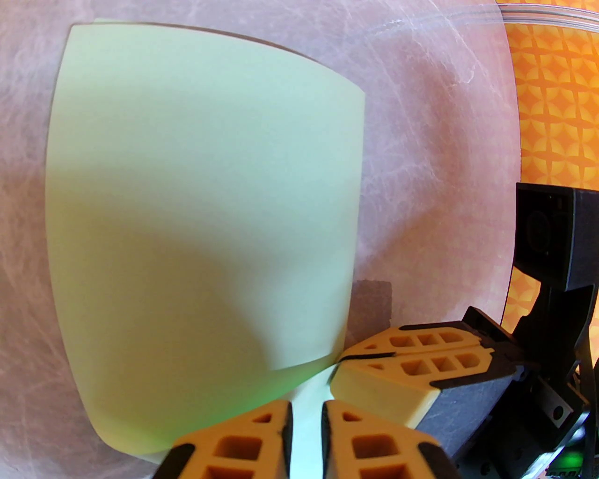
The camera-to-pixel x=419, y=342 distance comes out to thirteen centimetres.
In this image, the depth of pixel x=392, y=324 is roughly fifteen centimetres.
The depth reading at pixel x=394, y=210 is thirteen centimetres.
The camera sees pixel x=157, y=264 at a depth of seven centimetres.
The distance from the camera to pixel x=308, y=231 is ten centimetres.
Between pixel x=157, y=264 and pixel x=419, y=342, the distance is eleven centimetres.
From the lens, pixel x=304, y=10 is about eight centimetres away.
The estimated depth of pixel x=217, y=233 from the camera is eight centimetres.
